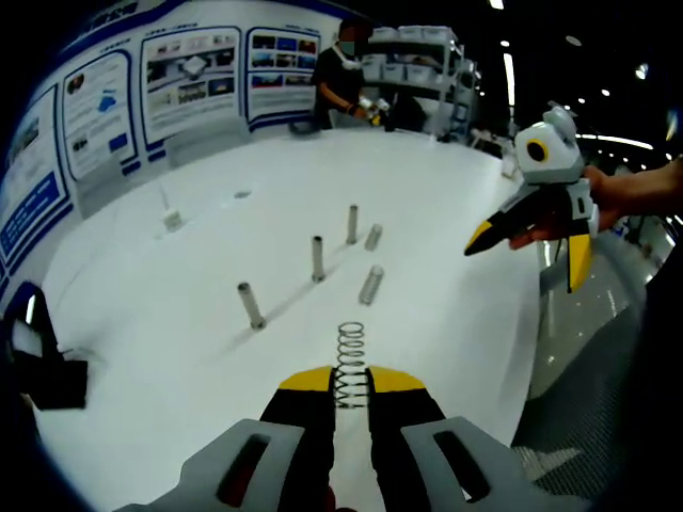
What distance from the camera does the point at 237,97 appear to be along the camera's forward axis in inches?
60.21

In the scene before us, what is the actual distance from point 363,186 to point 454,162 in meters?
0.585

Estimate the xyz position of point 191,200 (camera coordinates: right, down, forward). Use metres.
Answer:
(-0.373, -0.149, 0.444)

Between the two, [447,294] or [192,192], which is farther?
[192,192]

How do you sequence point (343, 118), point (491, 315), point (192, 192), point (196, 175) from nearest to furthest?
point (491, 315), point (192, 192), point (196, 175), point (343, 118)

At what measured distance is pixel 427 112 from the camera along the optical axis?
1.897 meters

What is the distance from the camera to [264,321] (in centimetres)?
22.2

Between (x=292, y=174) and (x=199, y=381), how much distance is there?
522 mm

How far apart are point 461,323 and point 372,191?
351mm

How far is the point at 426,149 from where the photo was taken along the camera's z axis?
951 mm

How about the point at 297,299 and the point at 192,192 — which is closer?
the point at 297,299

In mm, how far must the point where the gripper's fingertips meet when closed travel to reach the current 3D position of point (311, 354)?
95

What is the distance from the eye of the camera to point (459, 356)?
197mm

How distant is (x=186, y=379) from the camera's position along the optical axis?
0.519 feet

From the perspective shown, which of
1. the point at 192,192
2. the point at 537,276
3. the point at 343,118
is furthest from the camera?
the point at 343,118

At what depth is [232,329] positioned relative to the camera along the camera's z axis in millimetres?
211

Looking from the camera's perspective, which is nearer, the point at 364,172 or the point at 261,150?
the point at 364,172

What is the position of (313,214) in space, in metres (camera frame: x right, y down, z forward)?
(-0.057, -0.082, 0.393)

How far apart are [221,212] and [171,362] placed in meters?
0.310

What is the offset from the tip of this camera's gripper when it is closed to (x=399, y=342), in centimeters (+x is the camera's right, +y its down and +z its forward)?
(5.1, 2.3, 9.6)

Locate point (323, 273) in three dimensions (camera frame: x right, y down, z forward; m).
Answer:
(-0.027, 0.015, 0.282)

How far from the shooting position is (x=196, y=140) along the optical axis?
73.0cm

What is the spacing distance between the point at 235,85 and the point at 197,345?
2.278 m

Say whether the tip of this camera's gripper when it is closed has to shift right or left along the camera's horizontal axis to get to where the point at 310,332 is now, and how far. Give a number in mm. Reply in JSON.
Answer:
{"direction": "left", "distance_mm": 39}

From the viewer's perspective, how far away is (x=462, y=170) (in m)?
0.744

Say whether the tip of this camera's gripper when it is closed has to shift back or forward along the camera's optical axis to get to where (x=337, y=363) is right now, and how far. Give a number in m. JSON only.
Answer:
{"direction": "forward", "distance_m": 0.077}

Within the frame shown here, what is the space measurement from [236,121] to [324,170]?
66.7cm
